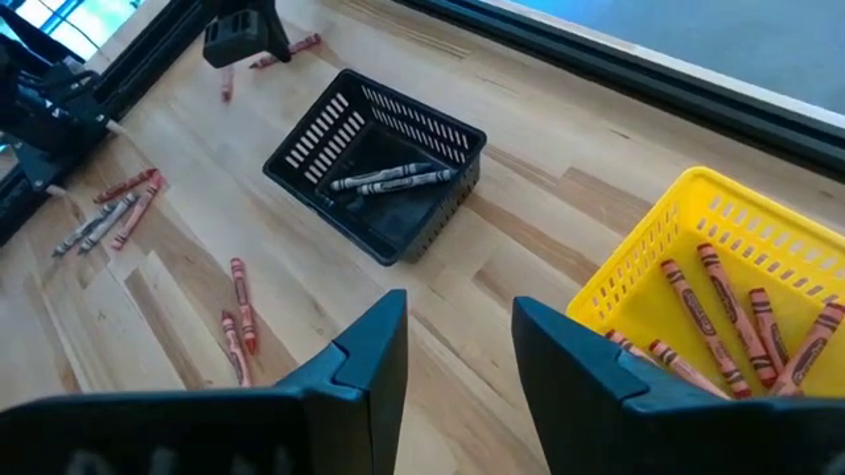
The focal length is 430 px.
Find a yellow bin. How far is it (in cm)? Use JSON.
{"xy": [782, 252], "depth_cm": 22.6}
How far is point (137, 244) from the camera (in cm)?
45.2
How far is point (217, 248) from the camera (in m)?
0.411
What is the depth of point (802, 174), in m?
0.264
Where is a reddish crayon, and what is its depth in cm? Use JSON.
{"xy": [732, 375], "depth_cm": 23.1}
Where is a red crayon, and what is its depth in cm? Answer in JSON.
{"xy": [239, 272], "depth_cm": 38.7}
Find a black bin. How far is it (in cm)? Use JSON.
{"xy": [367, 131], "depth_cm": 39.3}
